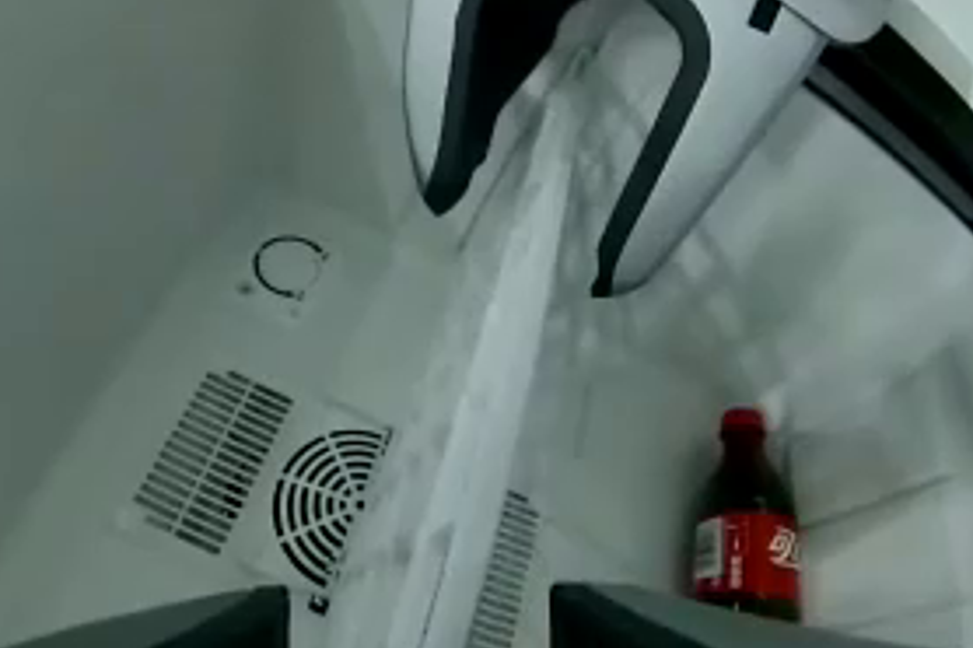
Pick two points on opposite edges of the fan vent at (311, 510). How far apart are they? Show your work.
Physical size ~ 7.0 cm
Opposite edges: (291, 563), (344, 429)
Size in pixels = sqrt((344 - 291)**2 + (563 - 429)**2) = 144 px
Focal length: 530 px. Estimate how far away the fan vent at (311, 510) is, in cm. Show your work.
Depth = focal length * physical size / size in pixels = 530 * 7.0 / 144 = 25.8 cm
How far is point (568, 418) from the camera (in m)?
0.321
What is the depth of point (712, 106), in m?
0.116
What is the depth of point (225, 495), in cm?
23.8
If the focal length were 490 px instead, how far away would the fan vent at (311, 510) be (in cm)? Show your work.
Depth = focal length * physical size / size in pixels = 490 * 7.0 / 144 = 23.8 cm
